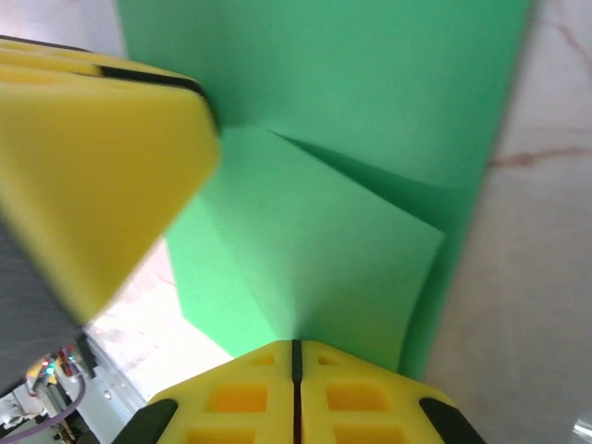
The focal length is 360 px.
Question: Distance of pixel (350, 402) from the lens in centimetres? Number only.
Answer: 7.0

Question: Tell me if pixel (24, 37) is farther away than pixel (178, 172).
Answer: yes

Question: Q: distance between pixel (445, 411) and pixel (350, 402) in centimetres? Number only.
Answer: 1.9

Question: Estimate the camera's range to pixel (297, 363). Give it in centimetres. Number only.
Answer: 7.6

Question: How far away does pixel (70, 374) sit from the point where this was shot in centimetres? Number only.
Answer: 41.6

